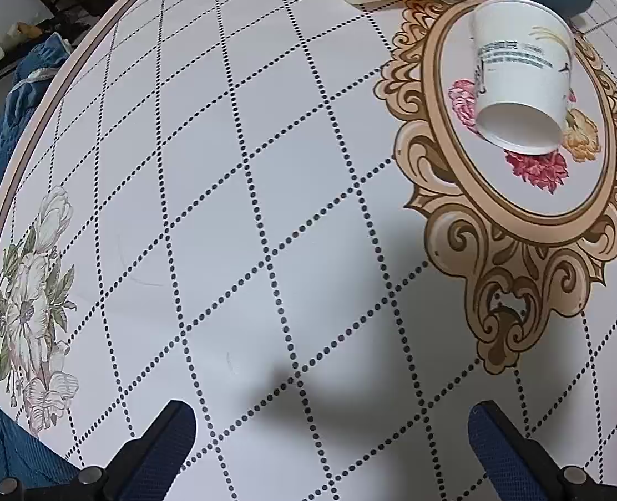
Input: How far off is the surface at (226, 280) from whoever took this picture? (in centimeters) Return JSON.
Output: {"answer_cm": 18.4}
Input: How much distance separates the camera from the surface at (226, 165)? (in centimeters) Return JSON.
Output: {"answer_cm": 20.2}
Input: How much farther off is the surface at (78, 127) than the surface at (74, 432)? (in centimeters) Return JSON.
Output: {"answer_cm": 6.3}
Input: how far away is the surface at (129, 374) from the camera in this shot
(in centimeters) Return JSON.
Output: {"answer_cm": 17.7}
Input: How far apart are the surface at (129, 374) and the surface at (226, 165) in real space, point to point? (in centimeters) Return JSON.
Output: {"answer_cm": 14.0}
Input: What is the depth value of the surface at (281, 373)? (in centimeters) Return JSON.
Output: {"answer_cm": 16.7}
